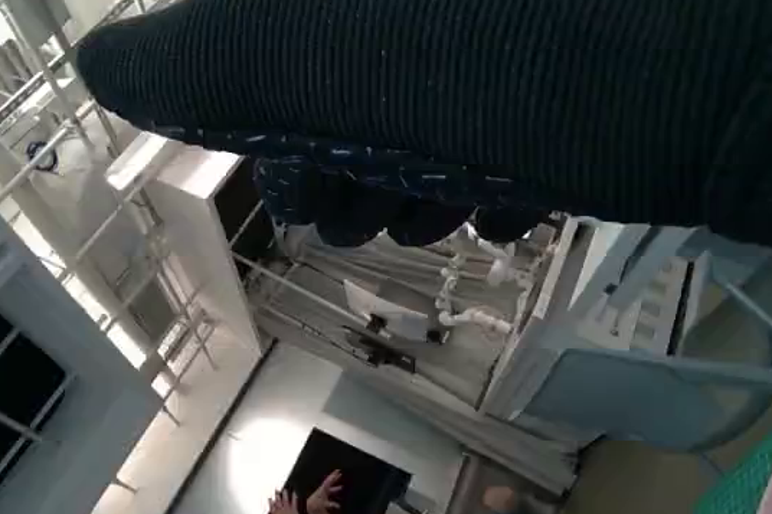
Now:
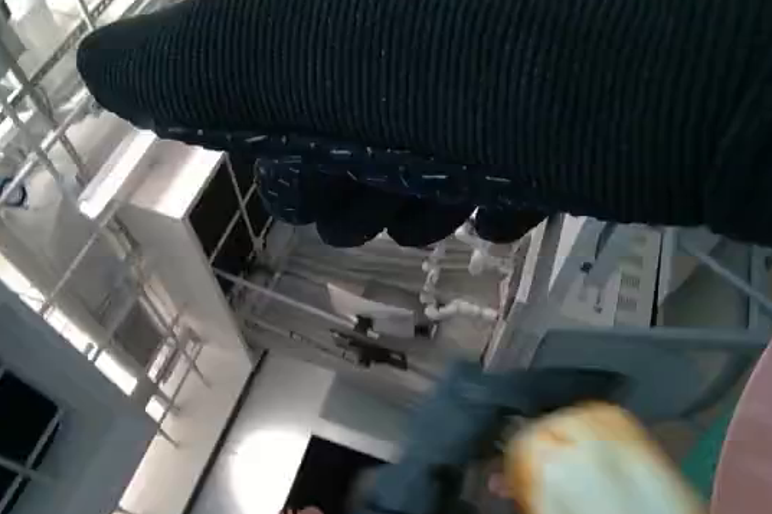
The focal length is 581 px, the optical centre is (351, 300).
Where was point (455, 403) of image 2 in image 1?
moved
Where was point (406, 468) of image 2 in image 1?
moved
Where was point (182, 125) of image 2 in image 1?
on the gripper
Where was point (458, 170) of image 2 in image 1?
on the gripper
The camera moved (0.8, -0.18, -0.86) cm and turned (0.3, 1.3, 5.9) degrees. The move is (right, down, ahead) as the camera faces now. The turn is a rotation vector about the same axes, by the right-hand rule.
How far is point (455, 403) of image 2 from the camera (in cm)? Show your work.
In image 1: it moved, so can't triangulate
Depth ~ 17.3 cm
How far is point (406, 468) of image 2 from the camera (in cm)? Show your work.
In image 1: it moved, so can't triangulate
Depth ~ 17.5 cm
